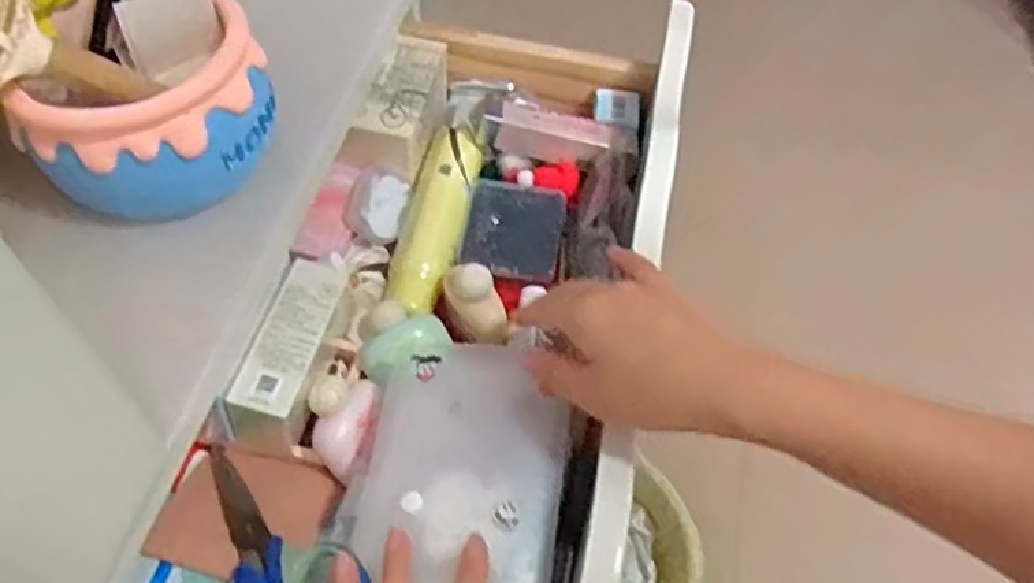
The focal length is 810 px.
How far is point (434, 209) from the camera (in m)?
0.580
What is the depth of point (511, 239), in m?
0.605
